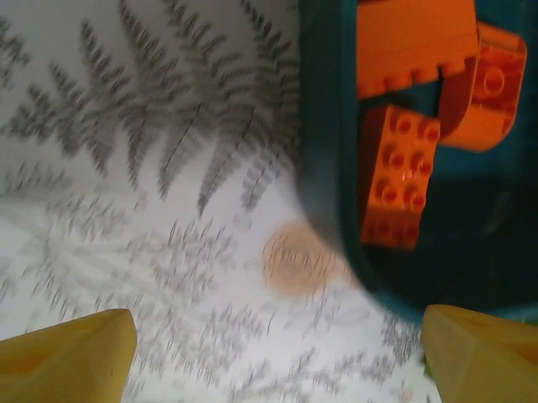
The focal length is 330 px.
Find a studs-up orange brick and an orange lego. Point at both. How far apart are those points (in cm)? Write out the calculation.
Studs-up orange brick: pixel (398, 138), depth ≈ 15.0 cm
Orange lego: pixel (479, 96), depth ≈ 16.1 cm
Difference in the image plane ≈ 5.1 cm
Depth difference = 16.1 - 15.0 = 1.1 cm
Distance = √(difference in the image plane² + depth difference²) = √(5.1² + 1.1²) = 5.2 cm
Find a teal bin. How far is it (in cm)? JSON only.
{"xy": [473, 260], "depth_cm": 16.6}
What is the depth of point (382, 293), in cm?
10.4
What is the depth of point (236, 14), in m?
0.15
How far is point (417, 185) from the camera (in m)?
0.15
